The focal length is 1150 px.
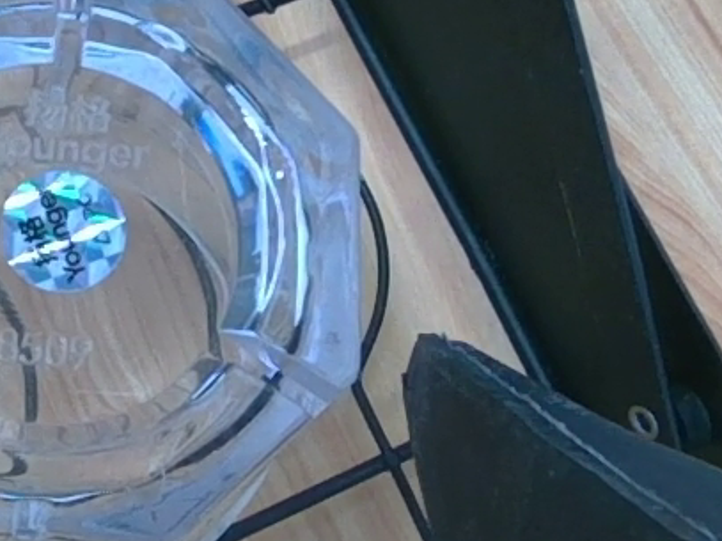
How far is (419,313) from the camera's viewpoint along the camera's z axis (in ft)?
0.766

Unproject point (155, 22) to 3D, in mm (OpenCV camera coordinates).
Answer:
(-25, -30, 135)

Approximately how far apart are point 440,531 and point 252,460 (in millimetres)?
26

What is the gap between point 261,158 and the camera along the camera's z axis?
0.137 meters

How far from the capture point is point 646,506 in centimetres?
9.7

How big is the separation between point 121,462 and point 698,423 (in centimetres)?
10.7

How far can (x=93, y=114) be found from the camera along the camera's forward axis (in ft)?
0.438

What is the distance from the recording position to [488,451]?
0.129 metres

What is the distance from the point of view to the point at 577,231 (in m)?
0.199

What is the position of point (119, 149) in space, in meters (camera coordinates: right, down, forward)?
(-0.029, -0.014, 0.135)

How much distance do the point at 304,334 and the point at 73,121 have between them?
37 mm

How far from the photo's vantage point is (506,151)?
0.691 feet

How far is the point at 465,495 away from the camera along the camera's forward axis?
0.135 meters
